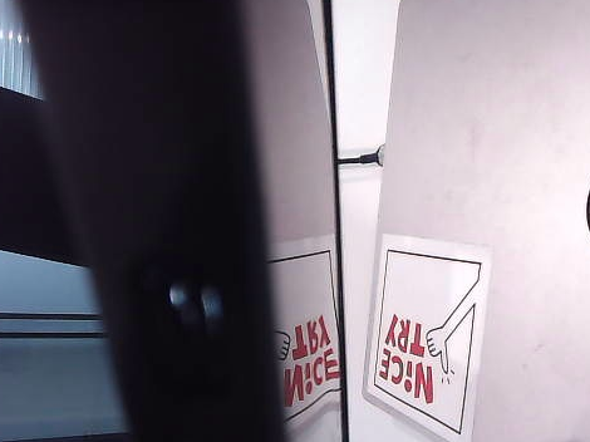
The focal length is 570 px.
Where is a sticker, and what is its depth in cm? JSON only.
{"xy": [427, 334], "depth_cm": 27.8}
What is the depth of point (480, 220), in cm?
24.9
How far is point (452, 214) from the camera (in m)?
0.265
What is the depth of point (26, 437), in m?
2.822
